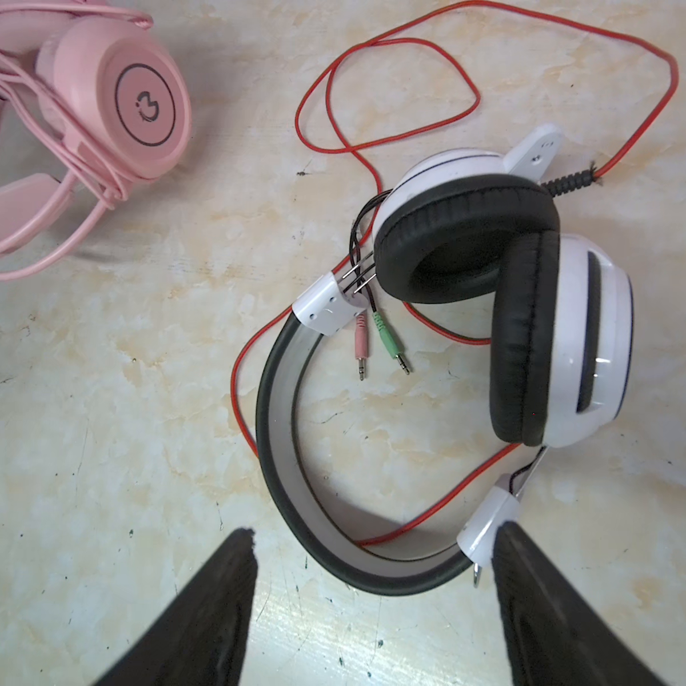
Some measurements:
If the two were slid sideways, each keeping its distance from the camera, until they overlapped in the picture, which of the pale pink headphones at column 74, row 58 or the white-and-black headphones at column 466, row 224 would be on top?
the white-and-black headphones

If you nudge a selection box from the white-and-black headphones at column 466, row 224 to the pale pink headphones at column 74, row 58 on this image using arrow keys, do you press right or left?
left

Splitting the image down the middle and listing items per half, on which half's list, left or right, does the white-and-black headphones at column 466, row 224 appear?
right

If someone wrongly assumed the pale pink headphones at column 74, row 58 and the white-and-black headphones at column 466, row 224 were equally far from the camera, would they overestimate or underestimate how big the white-and-black headphones at column 466, row 224 is compared with the pale pink headphones at column 74, row 58?
overestimate

